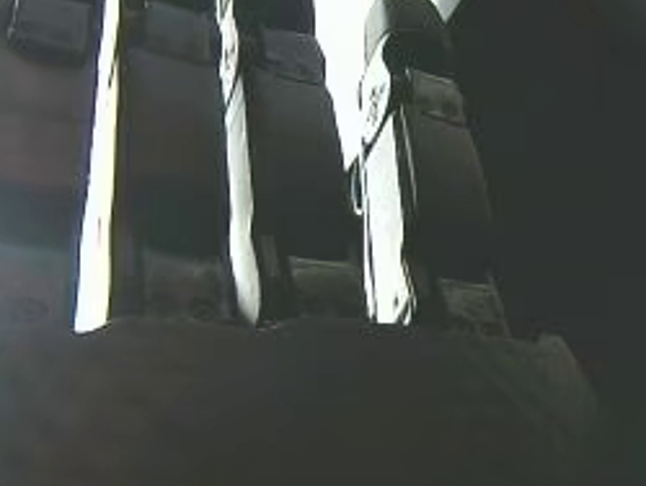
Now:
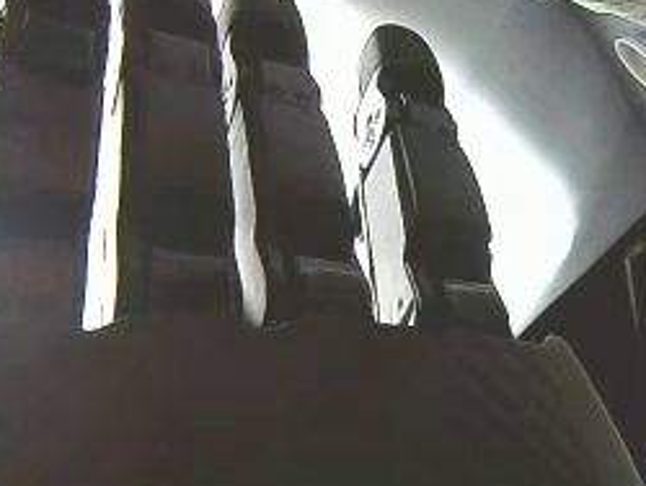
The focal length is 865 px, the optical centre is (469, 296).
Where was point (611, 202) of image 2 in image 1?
out of view
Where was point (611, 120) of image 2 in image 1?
out of view
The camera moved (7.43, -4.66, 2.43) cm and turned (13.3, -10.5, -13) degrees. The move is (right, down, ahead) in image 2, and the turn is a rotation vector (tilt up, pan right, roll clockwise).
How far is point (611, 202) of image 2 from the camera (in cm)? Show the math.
Same point in image 1: out of view, so can't triangulate
Depth ≈ 74.6 cm
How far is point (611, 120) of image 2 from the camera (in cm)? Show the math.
Same point in image 1: out of view, so can't triangulate
Depth ≈ 69.9 cm
